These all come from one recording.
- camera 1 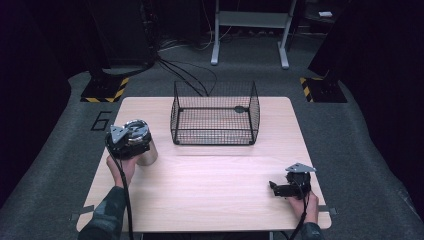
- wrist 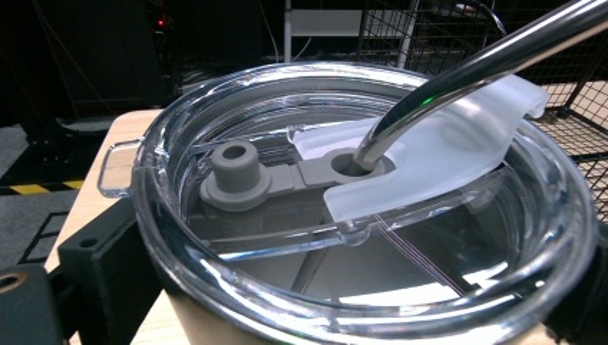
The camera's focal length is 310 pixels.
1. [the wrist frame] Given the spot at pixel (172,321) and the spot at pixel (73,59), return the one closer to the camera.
the spot at pixel (172,321)
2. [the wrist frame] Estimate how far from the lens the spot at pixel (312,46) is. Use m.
2.11 m
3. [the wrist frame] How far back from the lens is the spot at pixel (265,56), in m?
2.01 m
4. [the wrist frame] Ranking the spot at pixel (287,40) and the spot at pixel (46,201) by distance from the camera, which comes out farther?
the spot at pixel (287,40)
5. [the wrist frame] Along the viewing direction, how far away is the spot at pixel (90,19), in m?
1.26 m
